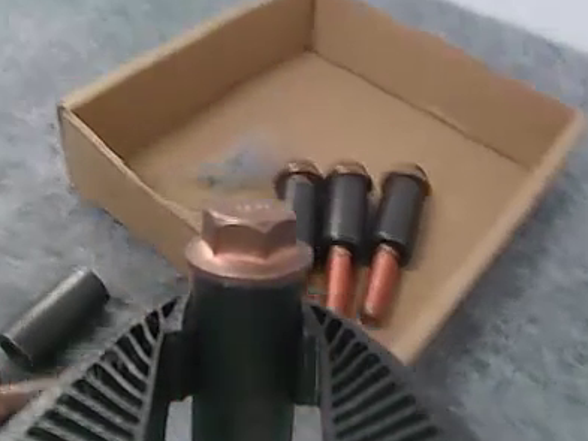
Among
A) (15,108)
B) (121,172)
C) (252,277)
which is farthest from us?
(15,108)

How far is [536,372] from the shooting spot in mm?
235

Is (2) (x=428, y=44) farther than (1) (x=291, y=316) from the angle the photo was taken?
Yes

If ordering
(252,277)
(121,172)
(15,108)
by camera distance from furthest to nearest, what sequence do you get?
1. (15,108)
2. (121,172)
3. (252,277)

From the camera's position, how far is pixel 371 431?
9.2 cm

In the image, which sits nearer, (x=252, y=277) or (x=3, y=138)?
(x=252, y=277)

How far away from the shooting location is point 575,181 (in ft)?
0.979

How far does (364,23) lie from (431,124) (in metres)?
0.057

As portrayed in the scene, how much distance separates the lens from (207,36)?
276 mm

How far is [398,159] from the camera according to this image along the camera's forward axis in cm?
29.5

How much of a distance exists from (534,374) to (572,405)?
0.015m

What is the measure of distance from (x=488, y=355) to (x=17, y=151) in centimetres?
19.8

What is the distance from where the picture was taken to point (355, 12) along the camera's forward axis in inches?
12.21

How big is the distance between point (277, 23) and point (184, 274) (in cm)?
13.3

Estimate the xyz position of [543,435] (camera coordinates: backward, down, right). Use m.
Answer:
(-0.222, 0.068, 0.080)

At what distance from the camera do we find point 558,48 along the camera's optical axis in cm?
37.0

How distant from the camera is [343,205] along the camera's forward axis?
0.250 meters

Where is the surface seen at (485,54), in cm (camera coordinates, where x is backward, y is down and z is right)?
(-35.8, -8.9, 10.3)

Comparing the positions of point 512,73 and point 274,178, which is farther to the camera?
point 512,73

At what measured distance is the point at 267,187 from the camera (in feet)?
0.901

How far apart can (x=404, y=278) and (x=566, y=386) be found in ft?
0.210

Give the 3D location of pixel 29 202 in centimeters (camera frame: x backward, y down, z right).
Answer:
(-25.7, -0.7, -10.1)

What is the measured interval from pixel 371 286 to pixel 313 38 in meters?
0.151
